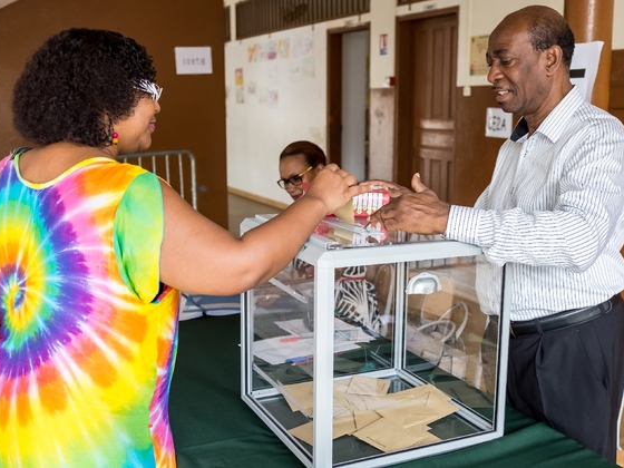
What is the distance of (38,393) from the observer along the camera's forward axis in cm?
100

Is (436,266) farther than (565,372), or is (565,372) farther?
(565,372)

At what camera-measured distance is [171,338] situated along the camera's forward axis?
1.06 meters

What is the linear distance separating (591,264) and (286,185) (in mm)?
1680

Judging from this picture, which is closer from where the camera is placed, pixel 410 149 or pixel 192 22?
pixel 192 22

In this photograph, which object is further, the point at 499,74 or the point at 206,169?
the point at 206,169

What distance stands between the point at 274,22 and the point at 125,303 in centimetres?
830

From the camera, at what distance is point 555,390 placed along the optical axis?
63.0 inches

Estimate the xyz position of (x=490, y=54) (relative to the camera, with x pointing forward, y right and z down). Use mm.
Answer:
(1667, 443, -445)

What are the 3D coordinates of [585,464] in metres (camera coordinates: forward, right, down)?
(1.30, 0.53, 0.44)

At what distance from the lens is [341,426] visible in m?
1.24

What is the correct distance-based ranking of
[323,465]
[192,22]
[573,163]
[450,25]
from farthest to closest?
1. [450,25]
2. [192,22]
3. [573,163]
4. [323,465]

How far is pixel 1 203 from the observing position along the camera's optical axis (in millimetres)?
1042

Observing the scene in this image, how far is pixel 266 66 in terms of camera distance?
9.17 m

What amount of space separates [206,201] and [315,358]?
4.15m

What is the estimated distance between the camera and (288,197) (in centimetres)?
866

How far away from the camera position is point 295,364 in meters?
1.37

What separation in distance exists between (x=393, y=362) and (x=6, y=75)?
12.7ft

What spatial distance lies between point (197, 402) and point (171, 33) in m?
3.84

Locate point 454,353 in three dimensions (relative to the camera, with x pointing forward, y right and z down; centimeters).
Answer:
(143, 30, 25)

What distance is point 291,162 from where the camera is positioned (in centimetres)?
286

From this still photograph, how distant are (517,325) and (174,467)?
2.97ft

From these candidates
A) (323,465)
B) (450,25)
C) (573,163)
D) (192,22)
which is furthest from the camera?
(450,25)
